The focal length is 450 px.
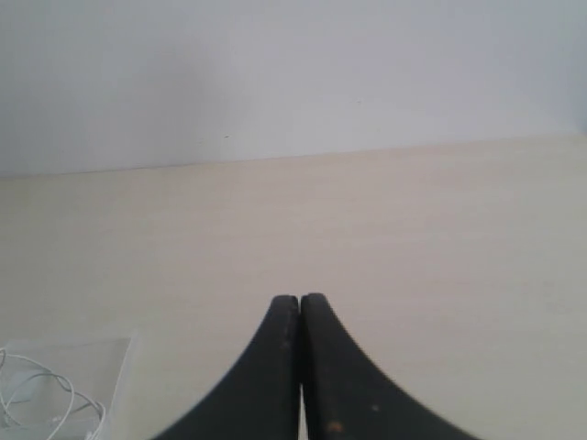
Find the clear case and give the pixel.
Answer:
(110, 359)

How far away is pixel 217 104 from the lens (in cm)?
65.7

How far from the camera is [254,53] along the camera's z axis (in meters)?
0.616

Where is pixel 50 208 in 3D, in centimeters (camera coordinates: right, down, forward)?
(-32.9, 0.9, 62.3)

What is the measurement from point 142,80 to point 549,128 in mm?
593

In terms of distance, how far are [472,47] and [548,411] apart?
0.462m

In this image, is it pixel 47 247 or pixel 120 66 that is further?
pixel 120 66

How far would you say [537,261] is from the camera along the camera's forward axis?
44.5cm

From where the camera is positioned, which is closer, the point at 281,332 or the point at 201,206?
the point at 281,332

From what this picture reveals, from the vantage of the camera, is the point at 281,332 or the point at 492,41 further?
the point at 492,41

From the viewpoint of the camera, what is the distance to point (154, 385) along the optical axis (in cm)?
35.1

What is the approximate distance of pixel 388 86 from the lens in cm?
63.6

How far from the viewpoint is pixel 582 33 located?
592mm

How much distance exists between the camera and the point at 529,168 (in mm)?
615

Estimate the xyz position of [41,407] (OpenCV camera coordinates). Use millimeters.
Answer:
(-187, 153, 340)

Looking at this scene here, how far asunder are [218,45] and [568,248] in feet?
1.576

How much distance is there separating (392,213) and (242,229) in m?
0.180

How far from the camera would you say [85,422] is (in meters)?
0.326
